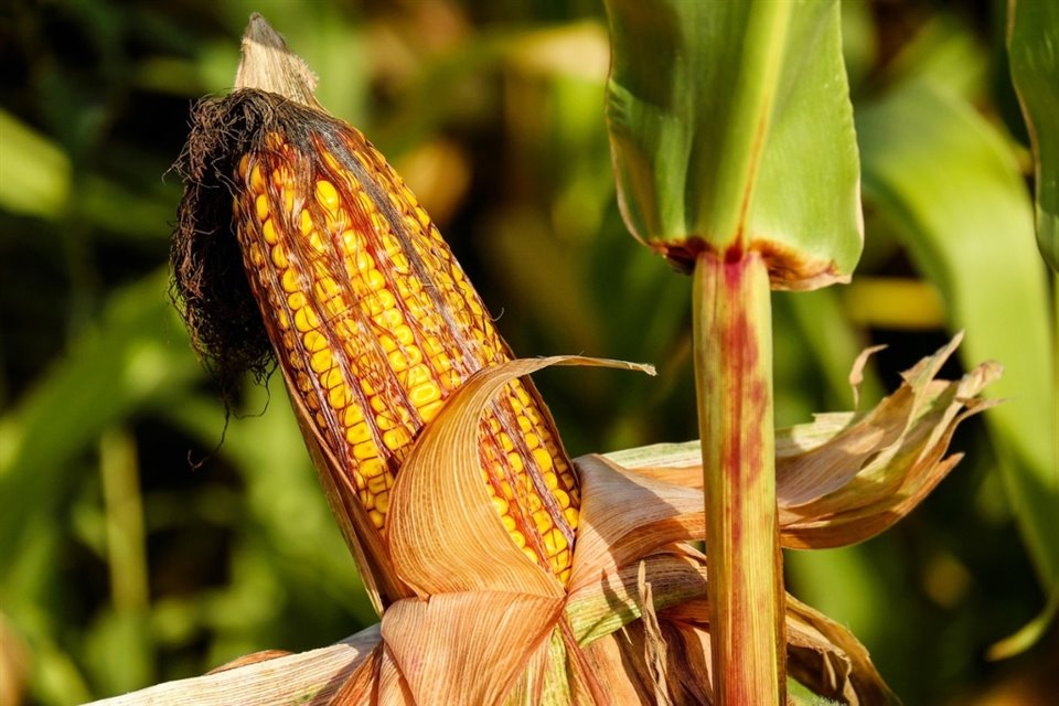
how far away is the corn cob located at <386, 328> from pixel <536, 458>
6.1 centimetres.
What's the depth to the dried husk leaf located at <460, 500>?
51.8 centimetres.
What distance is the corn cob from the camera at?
53.7 centimetres.
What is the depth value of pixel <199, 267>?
56.0 centimetres.
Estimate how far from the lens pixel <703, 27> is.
46.4 centimetres.
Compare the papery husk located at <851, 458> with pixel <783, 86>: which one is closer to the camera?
Pixel <783, 86>.
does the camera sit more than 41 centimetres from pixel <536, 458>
Yes.
